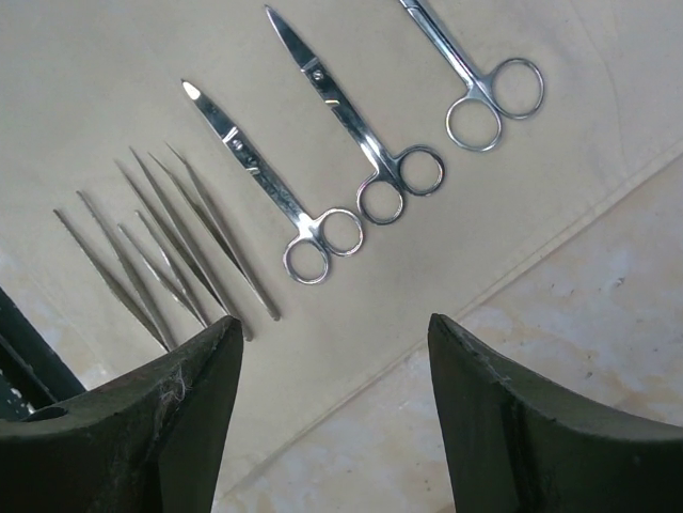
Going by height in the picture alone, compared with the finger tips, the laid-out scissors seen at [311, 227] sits higher.
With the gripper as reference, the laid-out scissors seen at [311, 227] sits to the left.
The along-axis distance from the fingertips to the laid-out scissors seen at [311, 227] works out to 10 cm.
